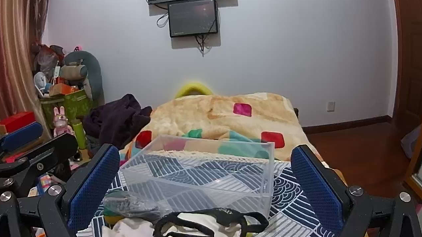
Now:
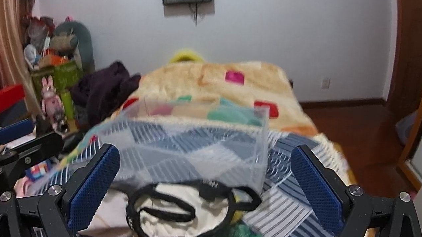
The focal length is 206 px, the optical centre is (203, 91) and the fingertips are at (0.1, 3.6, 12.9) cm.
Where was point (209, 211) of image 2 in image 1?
[225, 234]
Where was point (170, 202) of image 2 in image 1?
[191, 227]
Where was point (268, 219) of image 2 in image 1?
out of view
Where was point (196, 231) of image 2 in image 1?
out of view
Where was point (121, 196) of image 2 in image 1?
[147, 223]
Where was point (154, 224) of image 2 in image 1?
out of view
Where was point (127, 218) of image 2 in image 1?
out of view
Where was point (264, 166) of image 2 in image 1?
[271, 194]
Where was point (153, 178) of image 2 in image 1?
[172, 207]
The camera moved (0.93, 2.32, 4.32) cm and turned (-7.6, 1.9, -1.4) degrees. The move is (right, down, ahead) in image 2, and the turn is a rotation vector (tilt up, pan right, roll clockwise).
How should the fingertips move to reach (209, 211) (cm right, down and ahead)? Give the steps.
Same point in image 1: (225, 234)
Lens distortion: too large to triangulate
Estimated depth ≈ 18.3 cm
Right of the camera ≈ 0.6 cm
Down from the camera ≈ 12.3 cm
From the fingertips = (right, down, depth) − fingertips = (0.6, 12.3, 18.3) − (0.1, 3.6, 12.9) = (0.5, 8.7, 5.4) cm
Would closing now pinch that exact spot? no
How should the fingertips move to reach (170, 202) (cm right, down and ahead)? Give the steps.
Same point in image 1: (191, 227)
Lens distortion: too large to triangulate
Estimated depth ≈ 19.3 cm
Right of the camera ≈ -3.6 cm
Down from the camera ≈ 11.8 cm
From the fingertips = (right, down, depth) − fingertips = (-3.6, 11.8, 19.3) − (0.1, 3.6, 12.9) = (-3.7, 8.2, 6.4) cm
Would closing now pinch that exact spot? no
